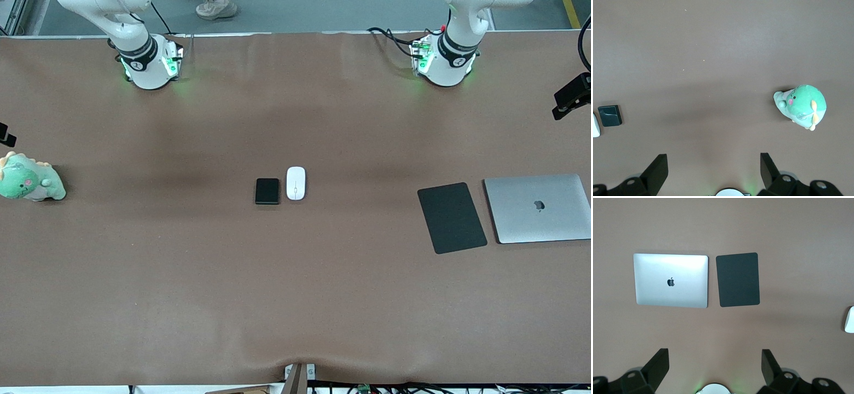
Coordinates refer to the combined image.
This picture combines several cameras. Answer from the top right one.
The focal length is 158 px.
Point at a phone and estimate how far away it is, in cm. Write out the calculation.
Position in the image: (609, 116)
Edge pixels: (607, 105), (612, 126)
Span in pixels = √((612 − 607)² + (126 − 105)²) = 22 px
True span ≈ 8.6 cm
Depth = focal length × true span / span in pixels = 158 × 8.6 / 22 = 61.8 cm
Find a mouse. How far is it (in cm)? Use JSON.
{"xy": [595, 124], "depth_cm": 62.1}
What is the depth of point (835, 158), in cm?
64.4
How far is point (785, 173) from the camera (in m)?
0.670
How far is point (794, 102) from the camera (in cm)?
43.9
